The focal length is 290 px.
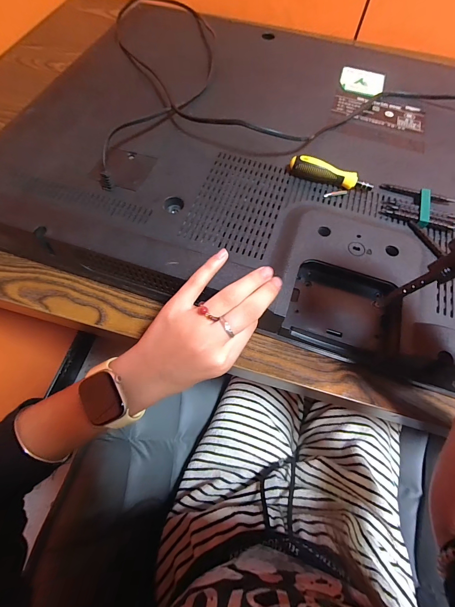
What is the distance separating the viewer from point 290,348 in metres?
0.299

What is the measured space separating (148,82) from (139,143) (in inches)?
4.76

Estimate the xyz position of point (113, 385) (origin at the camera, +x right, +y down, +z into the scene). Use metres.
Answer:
(-0.090, 0.065, 0.228)

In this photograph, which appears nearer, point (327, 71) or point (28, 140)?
point (28, 140)

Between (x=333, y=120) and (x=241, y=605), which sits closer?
(x=241, y=605)

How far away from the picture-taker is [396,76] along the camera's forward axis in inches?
17.31

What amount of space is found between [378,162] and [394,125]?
0.291ft

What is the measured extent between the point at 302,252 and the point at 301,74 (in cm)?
33.4

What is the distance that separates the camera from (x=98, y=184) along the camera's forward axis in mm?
324

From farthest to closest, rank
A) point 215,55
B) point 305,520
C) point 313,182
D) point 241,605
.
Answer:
point 215,55 → point 305,520 → point 313,182 → point 241,605

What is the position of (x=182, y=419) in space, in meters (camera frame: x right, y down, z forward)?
(-0.083, 0.217, 0.538)

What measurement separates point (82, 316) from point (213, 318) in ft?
0.566

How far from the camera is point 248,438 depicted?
1.585 ft

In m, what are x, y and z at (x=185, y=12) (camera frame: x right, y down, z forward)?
(-0.070, -0.489, 0.486)

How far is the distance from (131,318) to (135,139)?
0.229 m

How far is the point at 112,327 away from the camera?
0.993 ft

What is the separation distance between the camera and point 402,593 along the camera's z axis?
0.365 m

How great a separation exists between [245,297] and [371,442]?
0.409 metres

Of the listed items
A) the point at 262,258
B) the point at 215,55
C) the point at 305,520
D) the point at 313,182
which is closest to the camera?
the point at 262,258

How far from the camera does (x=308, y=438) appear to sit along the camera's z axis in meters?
0.526

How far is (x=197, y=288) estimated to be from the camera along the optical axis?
0.224 m

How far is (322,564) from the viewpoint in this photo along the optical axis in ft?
1.047

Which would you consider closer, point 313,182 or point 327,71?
point 313,182
